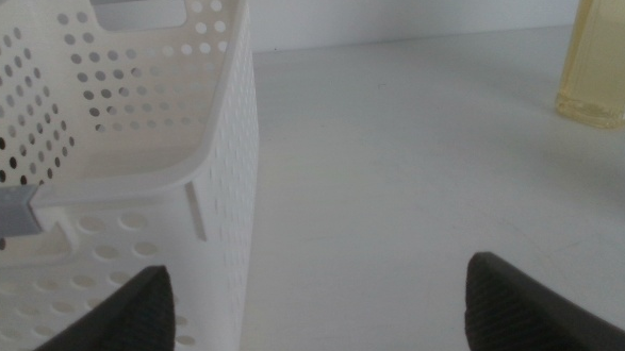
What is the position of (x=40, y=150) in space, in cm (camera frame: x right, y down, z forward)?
(-19.9, -1.8, 35.6)

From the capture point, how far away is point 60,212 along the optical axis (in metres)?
0.16

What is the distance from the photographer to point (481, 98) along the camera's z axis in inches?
18.49

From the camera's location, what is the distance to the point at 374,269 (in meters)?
0.30

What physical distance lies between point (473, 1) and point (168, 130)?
38.9cm

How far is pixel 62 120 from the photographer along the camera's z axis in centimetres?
38.6

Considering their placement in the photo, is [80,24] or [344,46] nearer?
[80,24]

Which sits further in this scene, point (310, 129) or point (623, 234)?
point (310, 129)

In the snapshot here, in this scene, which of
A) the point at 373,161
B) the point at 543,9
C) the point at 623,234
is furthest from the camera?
the point at 543,9

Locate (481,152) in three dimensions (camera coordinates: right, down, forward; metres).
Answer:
(0.139, -0.019, 0.396)

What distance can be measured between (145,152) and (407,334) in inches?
10.96

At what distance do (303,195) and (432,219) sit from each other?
97 millimetres

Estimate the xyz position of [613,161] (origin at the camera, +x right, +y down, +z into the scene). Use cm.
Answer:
(23.2, -1.1, 37.3)

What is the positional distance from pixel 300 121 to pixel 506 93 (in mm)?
204

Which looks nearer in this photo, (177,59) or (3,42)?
(3,42)

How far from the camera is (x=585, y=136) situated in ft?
1.32

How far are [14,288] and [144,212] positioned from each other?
0.07 m

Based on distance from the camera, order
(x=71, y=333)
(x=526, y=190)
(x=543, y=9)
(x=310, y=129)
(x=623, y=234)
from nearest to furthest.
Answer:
1. (x=71, y=333)
2. (x=623, y=234)
3. (x=526, y=190)
4. (x=310, y=129)
5. (x=543, y=9)

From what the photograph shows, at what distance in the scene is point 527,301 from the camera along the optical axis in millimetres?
90

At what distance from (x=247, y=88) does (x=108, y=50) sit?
0.14 m

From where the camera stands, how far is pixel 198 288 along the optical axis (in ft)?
0.65

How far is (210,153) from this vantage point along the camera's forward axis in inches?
6.95

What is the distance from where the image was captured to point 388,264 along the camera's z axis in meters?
0.30
